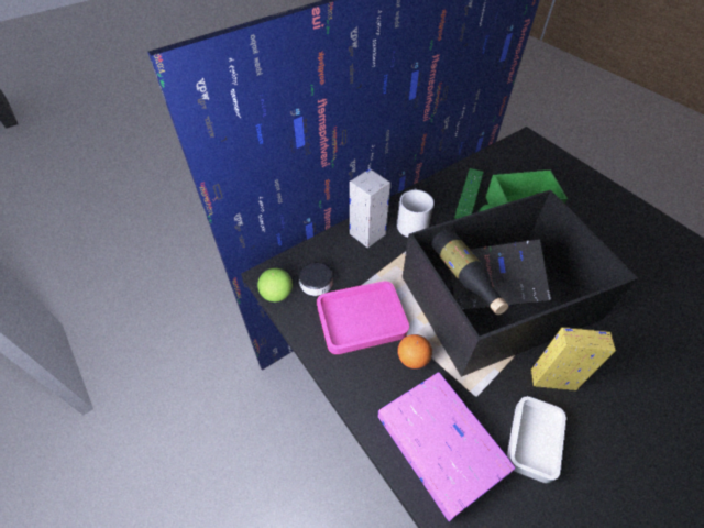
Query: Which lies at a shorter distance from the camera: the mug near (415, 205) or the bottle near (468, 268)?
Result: the bottle
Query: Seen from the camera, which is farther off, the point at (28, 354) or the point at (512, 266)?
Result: the point at (28, 354)
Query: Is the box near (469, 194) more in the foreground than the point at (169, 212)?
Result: yes
